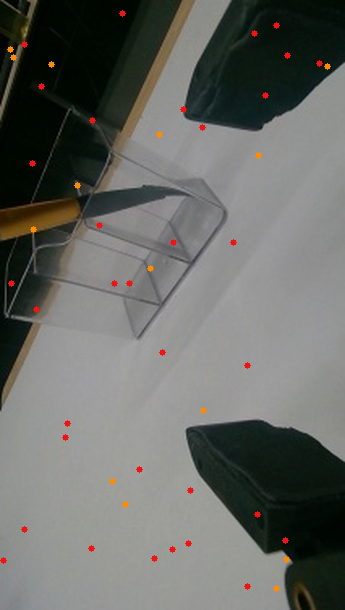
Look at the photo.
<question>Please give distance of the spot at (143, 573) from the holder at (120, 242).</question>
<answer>20.8 cm</answer>
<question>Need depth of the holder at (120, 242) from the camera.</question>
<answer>21.7 cm</answer>
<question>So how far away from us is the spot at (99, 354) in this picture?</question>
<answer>34.4 cm</answer>
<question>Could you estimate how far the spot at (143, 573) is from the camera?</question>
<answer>22.1 cm</answer>
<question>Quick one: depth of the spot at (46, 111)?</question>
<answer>151.1 cm</answer>
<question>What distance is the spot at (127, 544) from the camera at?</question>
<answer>24.1 cm</answer>
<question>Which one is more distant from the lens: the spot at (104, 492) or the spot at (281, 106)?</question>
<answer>the spot at (104, 492)</answer>
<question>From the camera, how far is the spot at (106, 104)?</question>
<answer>155.2 cm</answer>
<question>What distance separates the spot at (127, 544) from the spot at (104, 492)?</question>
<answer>4.8 cm</answer>
